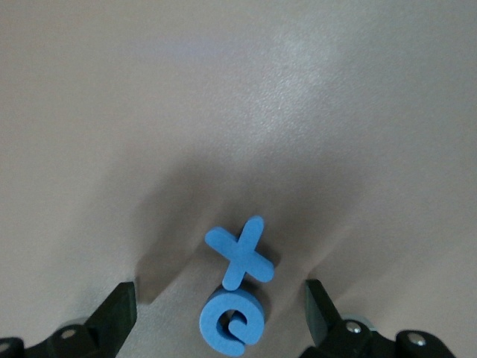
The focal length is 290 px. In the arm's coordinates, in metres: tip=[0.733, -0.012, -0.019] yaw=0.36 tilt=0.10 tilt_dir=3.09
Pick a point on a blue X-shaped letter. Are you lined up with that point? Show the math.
Blue X-shaped letter: pixel (239, 251)
Spot straight below the gripper: (221, 285)
Offset right in the picture ≈ 0.012 m
Offset up in the picture ≈ 0.027 m
Picture right, in the arm's axes = (cos(yaw), sin(yaw)) = (cos(0.36), sin(0.36)) = (0.936, 0.352)
Picture up, in the arm's axes = (-sin(yaw), cos(yaw)) = (-0.352, 0.936)
Move = offset right × picture right + offset up × picture up = 0.012 × (0.936, 0.352) + 0.027 × (-0.352, 0.936) = (0.002, 0.029) m
Target = tip + move = (0.733, -0.012) + (0.002, 0.029) = (0.735, 0.017) m
Distance to move = √(0.002² + 0.029²) = 0.029 m
Lined up (within 0.02 m)? 0.029 ≥ 0.02, so no
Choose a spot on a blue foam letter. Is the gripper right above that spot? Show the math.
Blue foam letter: pixel (246, 332)
Spot straight below the gripper: (221, 285)
Offset right in the picture ≈ 0.015 m
Offset up in the picture ≈ -0.014 m
Picture right, in the arm's axes = (cos(yaw), sin(yaw)) = (cos(0.36), sin(0.36)) = (0.936, 0.352)
Picture up, in the arm's axes = (-sin(yaw), cos(yaw)) = (-0.352, 0.936)
Move = offset right × picture right + offset up × picture up = 0.015 × (0.936, 0.352) + (-0.014) × (-0.352, 0.936) = (0.019, -0.008) m
Target = tip + move = (0.733, -0.012) + (0.019, -0.008) = (0.752, -0.020) m
Distance to move = √(0.019² + (-0.008)²) = 0.021 m
Lined up (within 0.02 m)? 0.021 ≥ 0.02, so no
